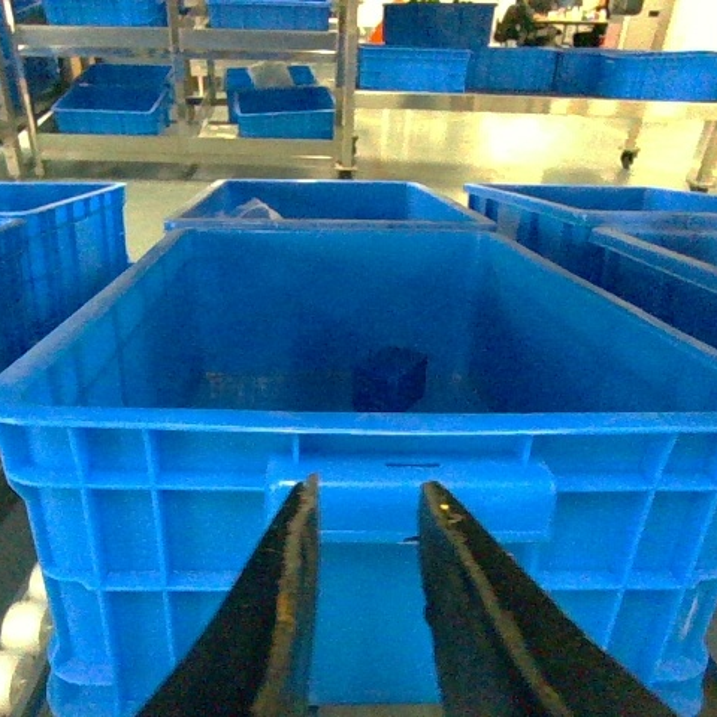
Tell me the gap between the fingertips and the blue plastic bin at x=610, y=447.
1: 15.8 cm
2: 9.0 cm
3: 5.1 cm
-> 1
